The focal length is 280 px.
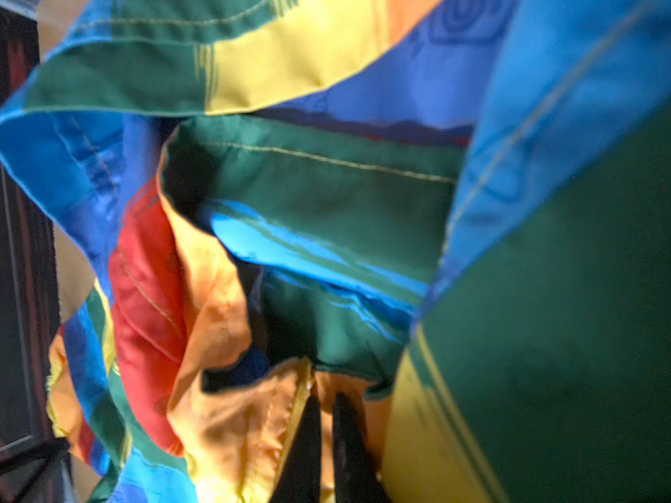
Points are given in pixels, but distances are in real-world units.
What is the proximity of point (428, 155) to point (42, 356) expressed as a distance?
0.70 m

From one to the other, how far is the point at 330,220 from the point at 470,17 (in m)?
0.05

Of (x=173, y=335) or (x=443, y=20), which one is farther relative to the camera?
(x=173, y=335)

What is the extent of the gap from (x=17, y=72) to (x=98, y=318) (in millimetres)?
376

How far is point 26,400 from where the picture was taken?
1.515ft

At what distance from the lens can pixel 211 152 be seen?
0.10 metres

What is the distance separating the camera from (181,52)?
0.288ft

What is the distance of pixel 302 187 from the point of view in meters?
0.08

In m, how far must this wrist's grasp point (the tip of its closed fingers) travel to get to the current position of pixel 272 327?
0.03

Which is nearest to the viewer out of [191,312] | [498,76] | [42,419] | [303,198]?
[498,76]

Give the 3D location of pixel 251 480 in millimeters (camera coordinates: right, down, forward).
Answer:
(-27, 67, 87)

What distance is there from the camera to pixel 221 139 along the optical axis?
0.307 feet

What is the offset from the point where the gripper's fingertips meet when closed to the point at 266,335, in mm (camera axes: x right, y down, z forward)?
(-20, -21, 7)

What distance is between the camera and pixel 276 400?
0.285ft

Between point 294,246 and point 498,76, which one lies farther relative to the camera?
point 294,246

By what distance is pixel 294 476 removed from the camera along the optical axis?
0.06 meters

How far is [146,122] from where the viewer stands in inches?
3.74

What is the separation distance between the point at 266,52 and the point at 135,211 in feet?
0.22

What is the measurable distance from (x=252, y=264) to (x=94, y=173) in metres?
0.09

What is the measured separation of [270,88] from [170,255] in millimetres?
63

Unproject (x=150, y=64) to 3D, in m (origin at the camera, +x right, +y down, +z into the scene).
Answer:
(-0.060, -0.056, 0.086)

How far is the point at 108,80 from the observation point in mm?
83

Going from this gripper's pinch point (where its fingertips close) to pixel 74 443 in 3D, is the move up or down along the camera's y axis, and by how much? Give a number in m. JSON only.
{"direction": "down", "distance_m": 0.194}

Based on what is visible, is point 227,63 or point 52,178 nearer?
point 227,63

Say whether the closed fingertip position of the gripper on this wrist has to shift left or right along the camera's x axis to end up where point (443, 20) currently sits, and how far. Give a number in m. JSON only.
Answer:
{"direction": "right", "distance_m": 0.029}

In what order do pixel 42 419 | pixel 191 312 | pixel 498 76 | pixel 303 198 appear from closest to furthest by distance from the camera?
pixel 498 76 → pixel 303 198 → pixel 191 312 → pixel 42 419

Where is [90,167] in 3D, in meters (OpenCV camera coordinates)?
(-0.108, -0.034, 0.116)
